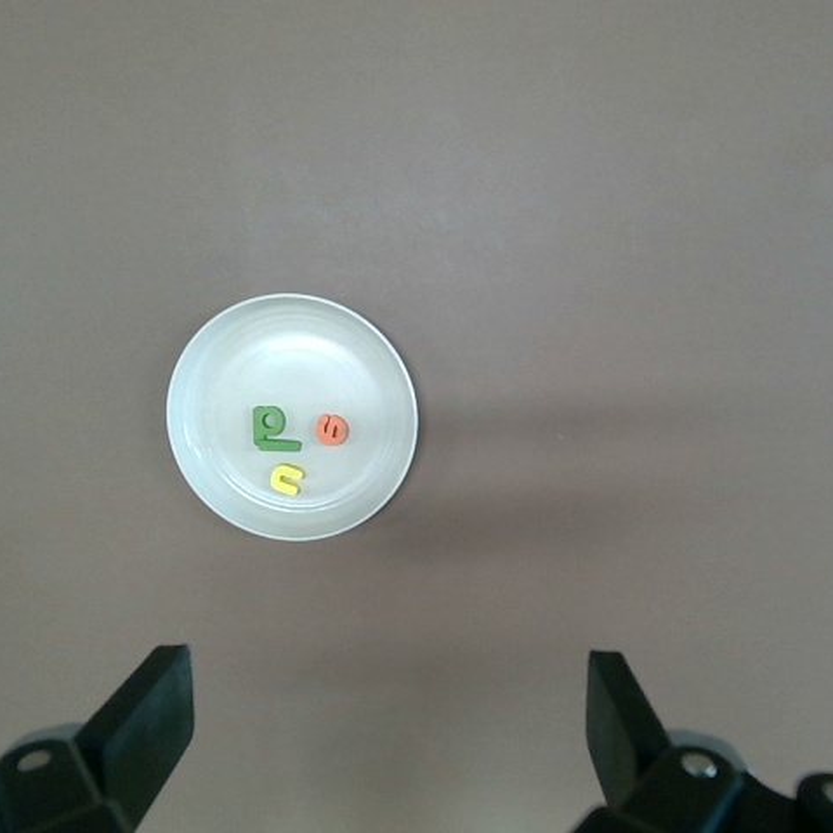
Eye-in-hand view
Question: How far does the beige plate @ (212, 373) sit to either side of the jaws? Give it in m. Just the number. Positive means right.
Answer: -0.169

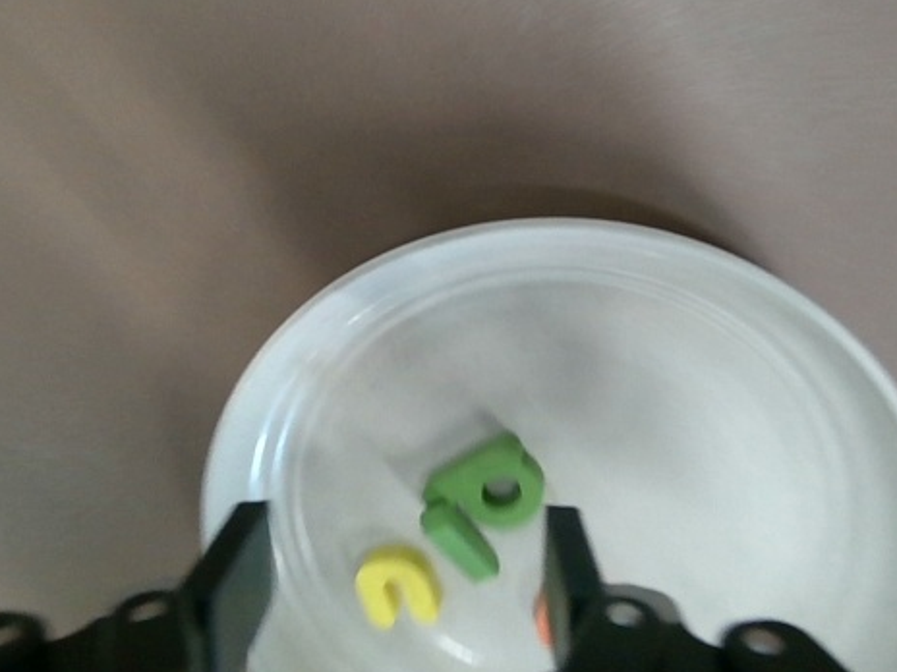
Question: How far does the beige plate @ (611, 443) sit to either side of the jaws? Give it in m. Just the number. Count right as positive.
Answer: 0.054

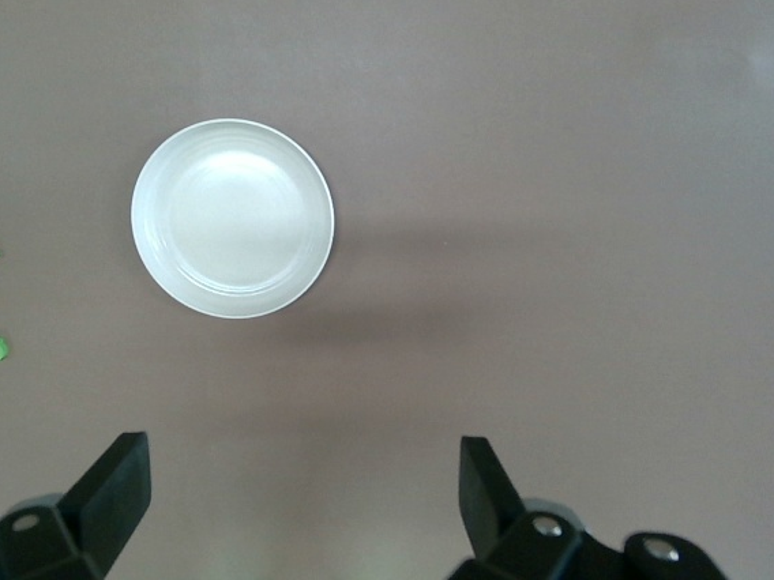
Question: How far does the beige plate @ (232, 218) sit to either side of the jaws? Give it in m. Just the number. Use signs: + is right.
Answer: -0.099

